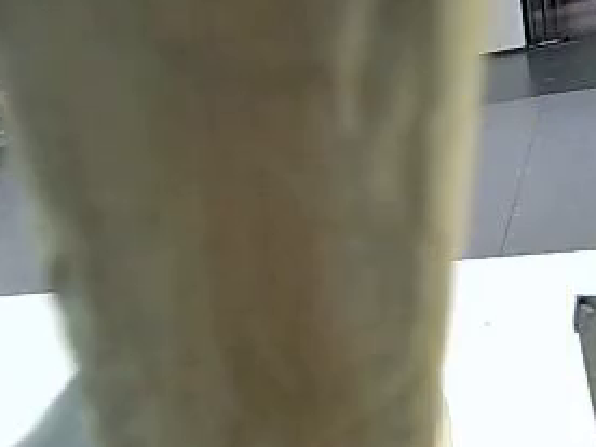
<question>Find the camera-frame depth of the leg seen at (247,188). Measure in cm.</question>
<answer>4.8</answer>
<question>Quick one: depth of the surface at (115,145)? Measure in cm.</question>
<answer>4.8</answer>
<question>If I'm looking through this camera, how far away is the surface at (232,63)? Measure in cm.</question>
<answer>4.5</answer>
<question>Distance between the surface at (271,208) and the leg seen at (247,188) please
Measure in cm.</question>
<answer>0.2</answer>
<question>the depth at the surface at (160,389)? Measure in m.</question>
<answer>0.053</answer>
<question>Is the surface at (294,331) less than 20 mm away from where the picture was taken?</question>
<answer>no</answer>
